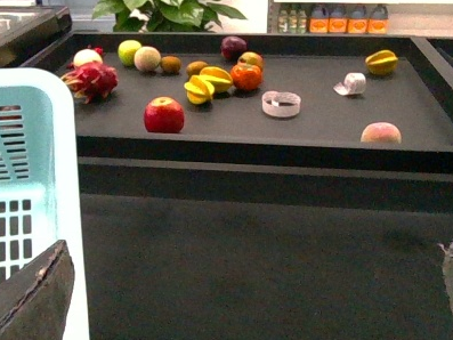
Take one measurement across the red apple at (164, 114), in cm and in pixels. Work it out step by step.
Actual size ≈ 9.5 cm
Opposite edges: (143, 114), (184, 114)
Size in pixels = 184 - 143 = 41 px
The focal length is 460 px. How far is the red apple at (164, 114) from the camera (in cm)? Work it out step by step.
Distance = focal length * actual size / size in pixels = 460 * 9.5 / 41 = 106.6 cm
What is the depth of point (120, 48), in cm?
145.8
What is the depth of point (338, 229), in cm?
77.5
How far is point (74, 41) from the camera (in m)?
1.55
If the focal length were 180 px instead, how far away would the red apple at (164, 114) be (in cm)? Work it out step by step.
Distance = focal length * actual size / size in pixels = 180 * 9.5 / 41 = 41.7 cm
